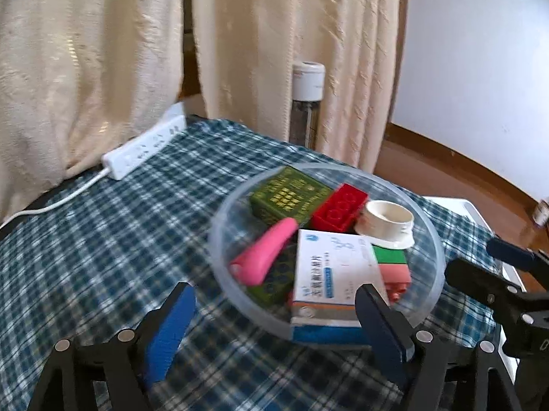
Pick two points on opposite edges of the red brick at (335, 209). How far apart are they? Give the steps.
Actual span ≈ 3.7 cm
Edge pixels: (323, 202), (356, 220)
Span in pixels = √((356 - 323)² + (220 - 202)²) = 38 px
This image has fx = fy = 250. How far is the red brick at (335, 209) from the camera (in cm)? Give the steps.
Distance from the camera = focal length × actual span / span in pixels = 250 × 3.7 / 38 = 24.3 cm
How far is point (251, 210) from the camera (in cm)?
25.9
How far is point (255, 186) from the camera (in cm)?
26.7
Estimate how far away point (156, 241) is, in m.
0.245
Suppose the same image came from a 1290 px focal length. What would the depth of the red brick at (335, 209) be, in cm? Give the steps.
Distance from the camera = focal length × actual span / span in pixels = 1290 × 3.7 / 38 = 125.6 cm
